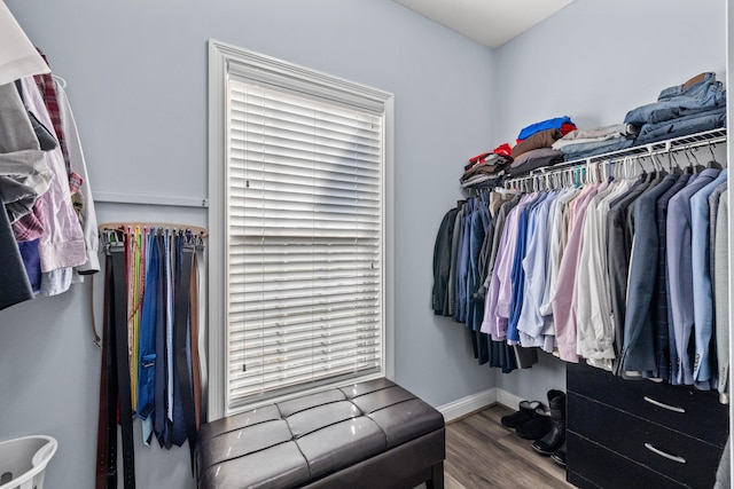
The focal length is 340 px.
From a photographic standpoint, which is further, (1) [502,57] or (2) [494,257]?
(1) [502,57]

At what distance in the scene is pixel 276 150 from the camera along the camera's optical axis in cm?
180

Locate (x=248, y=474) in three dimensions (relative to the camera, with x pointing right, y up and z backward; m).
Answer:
(-0.42, -0.81, -1.20)

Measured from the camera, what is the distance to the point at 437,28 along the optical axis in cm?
239

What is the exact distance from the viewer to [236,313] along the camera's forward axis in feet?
5.57

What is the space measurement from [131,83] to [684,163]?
2.64 meters

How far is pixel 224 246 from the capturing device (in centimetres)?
164

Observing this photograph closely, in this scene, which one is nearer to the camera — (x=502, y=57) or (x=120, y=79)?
(x=120, y=79)

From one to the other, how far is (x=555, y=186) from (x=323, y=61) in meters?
1.59

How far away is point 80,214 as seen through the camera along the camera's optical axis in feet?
4.15

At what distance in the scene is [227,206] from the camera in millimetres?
1652

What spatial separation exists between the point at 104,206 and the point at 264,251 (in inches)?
27.0

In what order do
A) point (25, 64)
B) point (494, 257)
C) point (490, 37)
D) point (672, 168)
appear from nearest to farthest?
point (25, 64) < point (672, 168) < point (494, 257) < point (490, 37)

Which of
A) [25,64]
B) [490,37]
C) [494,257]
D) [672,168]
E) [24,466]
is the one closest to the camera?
[25,64]

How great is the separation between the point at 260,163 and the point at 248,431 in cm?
126

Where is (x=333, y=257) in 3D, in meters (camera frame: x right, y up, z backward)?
(-0.20, -0.07, -2.00)

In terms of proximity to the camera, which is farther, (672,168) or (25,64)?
(672,168)

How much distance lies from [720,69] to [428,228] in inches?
63.7

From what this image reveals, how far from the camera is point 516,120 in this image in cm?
255

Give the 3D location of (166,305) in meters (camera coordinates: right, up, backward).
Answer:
(-0.86, -0.26, -1.47)

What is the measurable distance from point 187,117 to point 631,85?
94.2 inches

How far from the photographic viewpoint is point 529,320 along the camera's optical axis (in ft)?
5.68

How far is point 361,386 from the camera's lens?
1897mm
